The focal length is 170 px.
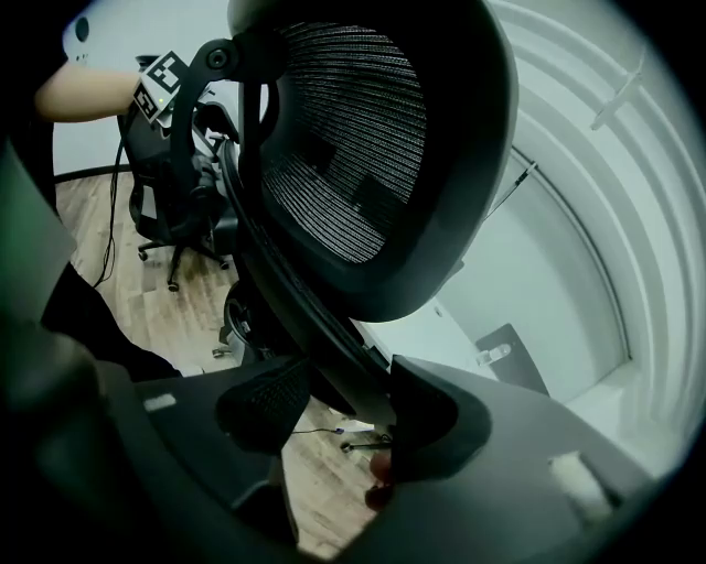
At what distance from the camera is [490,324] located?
0.869m

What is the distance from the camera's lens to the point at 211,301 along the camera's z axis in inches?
34.43

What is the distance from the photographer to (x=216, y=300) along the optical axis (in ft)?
2.953

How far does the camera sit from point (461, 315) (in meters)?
0.981

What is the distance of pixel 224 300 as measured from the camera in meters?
0.932

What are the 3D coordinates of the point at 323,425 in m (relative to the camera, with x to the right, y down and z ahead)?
(-0.177, 0.880, 0.796)

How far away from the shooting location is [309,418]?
0.792 meters

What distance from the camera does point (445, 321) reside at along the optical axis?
841 mm

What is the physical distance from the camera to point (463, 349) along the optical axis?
0.763 m

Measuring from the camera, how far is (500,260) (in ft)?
2.706
